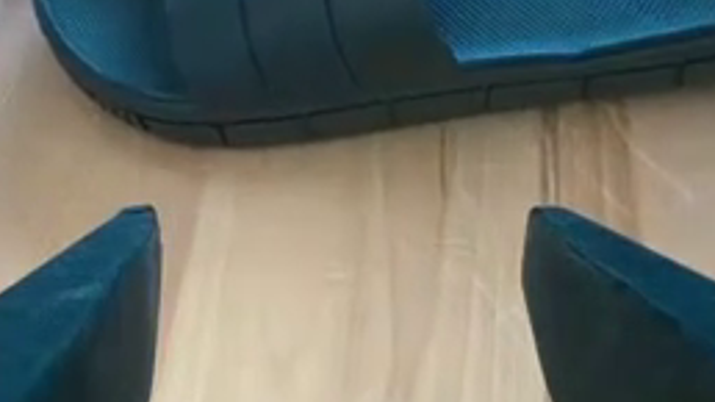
How far does the camera sit from the point at 131,245 in cm?
Answer:
9.3
So how far is the point at 447,115 from the point at 297,242 in cm?
Answer:
5.6
So how far is the point at 611,259 from the point at 436,225 in cm?
Answer:
15.7
How long would a straight line from the point at 419,389 to the point at 131,245 be in cm?
Answer:
14.4
